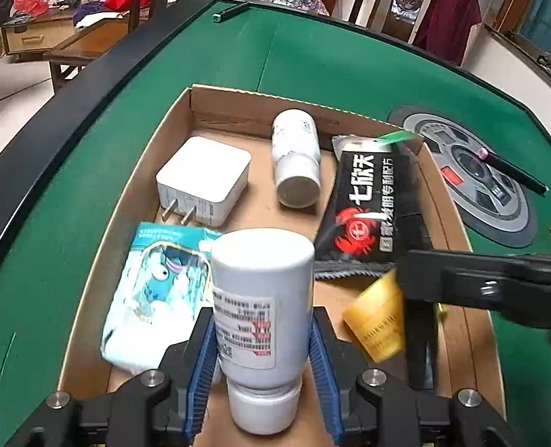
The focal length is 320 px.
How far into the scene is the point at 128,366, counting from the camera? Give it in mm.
116mm
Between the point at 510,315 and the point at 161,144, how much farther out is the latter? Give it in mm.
108mm
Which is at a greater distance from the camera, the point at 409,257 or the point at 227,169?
the point at 227,169
